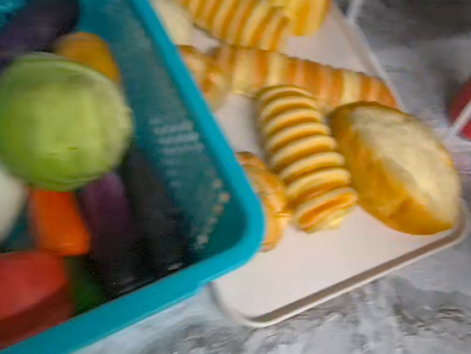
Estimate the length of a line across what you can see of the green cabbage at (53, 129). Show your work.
Actual span ~ 9.0 cm
Endpoints: (26, 185), (85, 65)
Span in the image = sqrt((85 - 26)**2 + (185 - 65)**2) = 134 px
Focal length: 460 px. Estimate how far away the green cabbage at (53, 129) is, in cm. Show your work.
Depth = focal length * actual span / span in the image = 460 * 9.0 / 134 = 30.9 cm
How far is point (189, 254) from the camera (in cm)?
36.6
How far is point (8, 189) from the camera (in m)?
0.35
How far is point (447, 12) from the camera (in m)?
0.63
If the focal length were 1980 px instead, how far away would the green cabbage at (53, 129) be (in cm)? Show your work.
Depth = focal length * actual span / span in the image = 1980 * 9.0 / 134 = 133.0 cm
